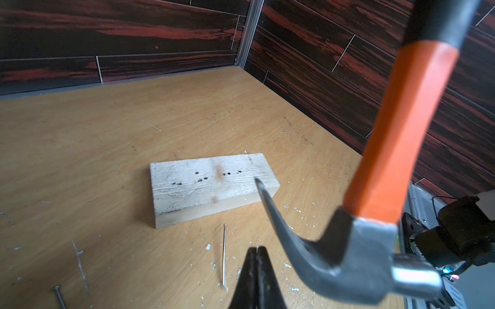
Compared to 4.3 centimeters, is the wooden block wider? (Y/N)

Y

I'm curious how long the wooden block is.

around 19.7 centimeters

